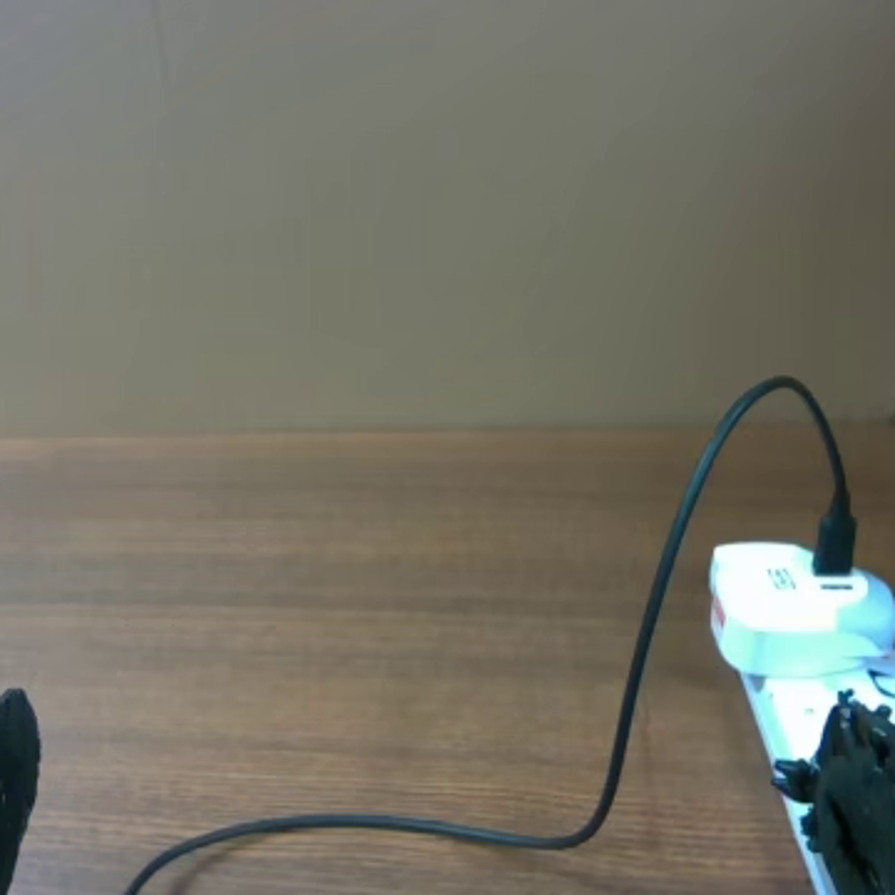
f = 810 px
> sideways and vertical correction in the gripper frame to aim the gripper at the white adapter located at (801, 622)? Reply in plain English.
It's 14.7 centimetres to the right and 12.4 centimetres down.
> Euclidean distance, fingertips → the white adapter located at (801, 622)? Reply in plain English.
It's 27.0 centimetres.
